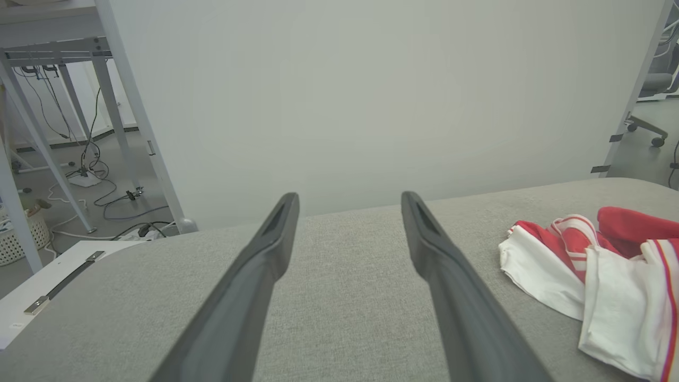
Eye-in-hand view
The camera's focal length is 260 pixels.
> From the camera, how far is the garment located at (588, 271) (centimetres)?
23.5 cm
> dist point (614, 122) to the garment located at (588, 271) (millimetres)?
684 mm
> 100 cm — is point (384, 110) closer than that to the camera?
yes
